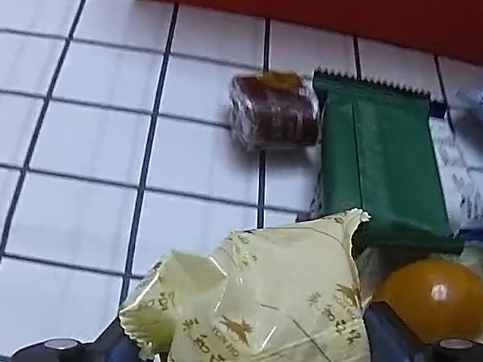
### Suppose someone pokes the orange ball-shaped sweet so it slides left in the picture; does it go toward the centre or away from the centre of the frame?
toward the centre

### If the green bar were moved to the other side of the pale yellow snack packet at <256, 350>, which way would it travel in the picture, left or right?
left

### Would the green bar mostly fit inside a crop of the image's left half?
no

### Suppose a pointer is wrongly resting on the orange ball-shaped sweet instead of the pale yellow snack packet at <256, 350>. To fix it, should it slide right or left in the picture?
left

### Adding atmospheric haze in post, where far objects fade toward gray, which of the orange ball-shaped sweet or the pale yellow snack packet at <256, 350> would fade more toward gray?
the orange ball-shaped sweet

